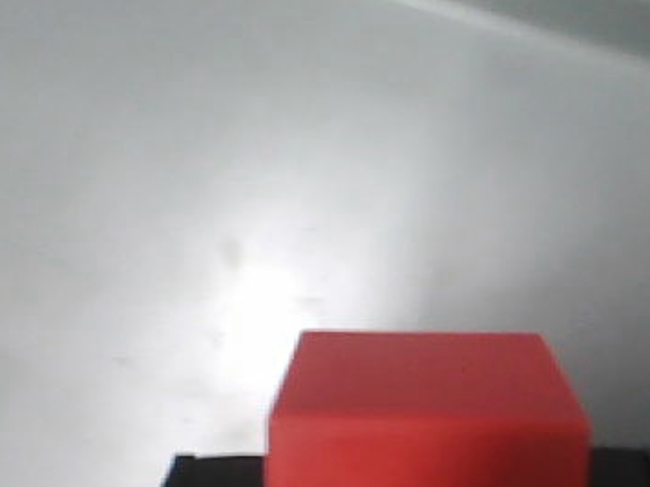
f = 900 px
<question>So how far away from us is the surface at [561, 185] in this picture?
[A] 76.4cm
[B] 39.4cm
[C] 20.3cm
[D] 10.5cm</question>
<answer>[C]</answer>
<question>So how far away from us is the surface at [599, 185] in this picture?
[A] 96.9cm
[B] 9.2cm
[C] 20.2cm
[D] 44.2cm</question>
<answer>[C]</answer>
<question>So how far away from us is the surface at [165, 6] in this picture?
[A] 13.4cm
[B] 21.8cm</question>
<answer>[B]</answer>
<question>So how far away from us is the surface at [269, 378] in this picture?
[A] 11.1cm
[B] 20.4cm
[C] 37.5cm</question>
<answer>[B]</answer>
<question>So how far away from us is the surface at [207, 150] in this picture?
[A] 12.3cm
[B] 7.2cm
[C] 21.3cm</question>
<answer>[C]</answer>
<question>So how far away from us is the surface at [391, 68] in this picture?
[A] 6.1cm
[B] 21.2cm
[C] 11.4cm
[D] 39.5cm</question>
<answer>[B]</answer>
